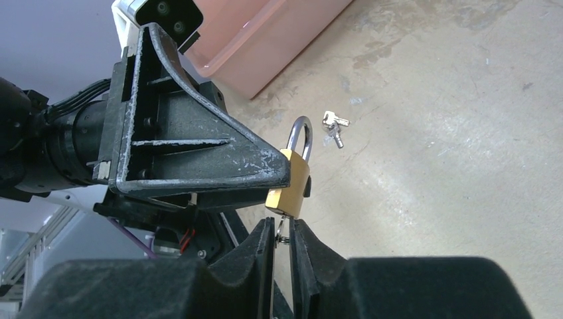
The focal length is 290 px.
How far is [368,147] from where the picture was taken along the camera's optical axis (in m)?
0.378

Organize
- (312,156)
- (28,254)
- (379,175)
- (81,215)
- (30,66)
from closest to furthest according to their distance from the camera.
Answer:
(379,175) < (312,156) < (30,66) < (81,215) < (28,254)

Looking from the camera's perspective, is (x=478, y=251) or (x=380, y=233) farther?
(x=380, y=233)

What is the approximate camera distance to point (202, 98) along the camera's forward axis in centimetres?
15.2

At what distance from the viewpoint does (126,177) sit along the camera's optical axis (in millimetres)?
137

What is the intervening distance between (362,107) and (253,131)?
192 millimetres

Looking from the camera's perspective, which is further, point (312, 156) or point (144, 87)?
point (312, 156)

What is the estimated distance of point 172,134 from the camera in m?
0.158

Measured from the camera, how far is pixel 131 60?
0.171m

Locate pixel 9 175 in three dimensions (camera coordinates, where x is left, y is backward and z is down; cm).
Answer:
(18.4, -18.9, 0.8)

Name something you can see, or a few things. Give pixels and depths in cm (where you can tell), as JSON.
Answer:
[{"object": "padlock", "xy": [297, 184], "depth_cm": 15.1}, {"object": "key", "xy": [281, 225]}]

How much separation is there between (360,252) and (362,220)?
37 mm

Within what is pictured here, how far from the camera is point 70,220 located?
729 millimetres

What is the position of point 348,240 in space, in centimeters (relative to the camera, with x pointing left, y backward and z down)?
(-7.5, -34.9, 9.4)

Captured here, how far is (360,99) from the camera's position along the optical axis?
41.2 cm

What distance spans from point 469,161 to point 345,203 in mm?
147

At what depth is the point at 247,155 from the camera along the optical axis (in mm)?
142

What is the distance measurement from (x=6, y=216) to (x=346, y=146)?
3.154ft
